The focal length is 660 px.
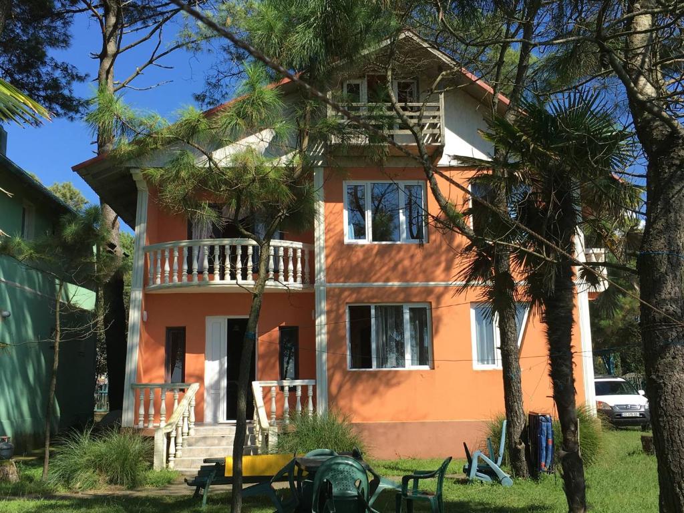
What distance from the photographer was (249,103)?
9.35 meters

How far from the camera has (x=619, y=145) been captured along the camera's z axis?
7.27 meters

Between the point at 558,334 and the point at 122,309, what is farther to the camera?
the point at 122,309

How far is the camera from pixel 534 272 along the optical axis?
28.1ft

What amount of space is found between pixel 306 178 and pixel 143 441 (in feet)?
21.1

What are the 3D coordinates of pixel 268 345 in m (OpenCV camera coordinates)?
(-1.74, 2.10, 15.58)

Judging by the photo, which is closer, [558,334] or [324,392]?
[558,334]

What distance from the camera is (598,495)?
31.1 feet

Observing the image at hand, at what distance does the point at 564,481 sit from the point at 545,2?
6.13m

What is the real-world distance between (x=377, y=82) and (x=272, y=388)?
7356mm

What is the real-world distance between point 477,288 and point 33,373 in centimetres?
1161

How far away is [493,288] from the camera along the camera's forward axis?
952 cm

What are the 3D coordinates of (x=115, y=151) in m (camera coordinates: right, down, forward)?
(-3.48, -1.61, 10.05)

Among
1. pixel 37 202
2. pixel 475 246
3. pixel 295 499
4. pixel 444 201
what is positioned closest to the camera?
pixel 295 499

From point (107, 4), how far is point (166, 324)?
37.2 ft

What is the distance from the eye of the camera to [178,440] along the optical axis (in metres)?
13.2

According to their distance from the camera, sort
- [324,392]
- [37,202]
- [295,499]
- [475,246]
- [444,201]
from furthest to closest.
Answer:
[37,202] → [324,392] → [444,201] → [475,246] → [295,499]

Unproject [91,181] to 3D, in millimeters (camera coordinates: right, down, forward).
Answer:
(-5944, -1786, 15586)

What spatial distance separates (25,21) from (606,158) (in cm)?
1788

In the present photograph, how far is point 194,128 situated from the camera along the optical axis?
371 inches

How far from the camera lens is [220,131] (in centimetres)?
961

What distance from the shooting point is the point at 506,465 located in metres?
11.9

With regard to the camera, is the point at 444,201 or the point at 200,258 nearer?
the point at 444,201
